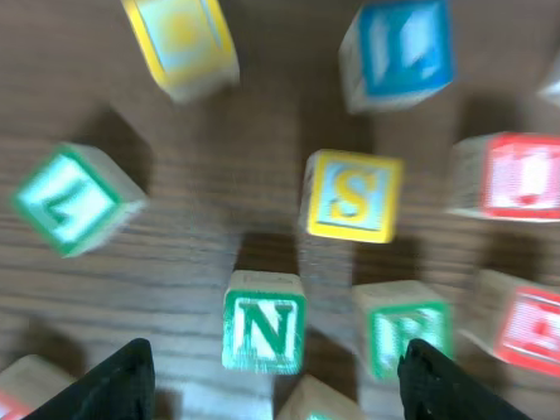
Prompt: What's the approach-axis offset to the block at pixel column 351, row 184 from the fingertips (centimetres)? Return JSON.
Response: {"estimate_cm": 7}

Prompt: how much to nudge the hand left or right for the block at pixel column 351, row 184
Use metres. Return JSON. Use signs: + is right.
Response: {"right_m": 0.03}

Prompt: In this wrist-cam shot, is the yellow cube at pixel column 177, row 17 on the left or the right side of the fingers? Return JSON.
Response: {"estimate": "left"}

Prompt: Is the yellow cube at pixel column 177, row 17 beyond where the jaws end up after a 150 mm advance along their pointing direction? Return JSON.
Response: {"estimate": false}

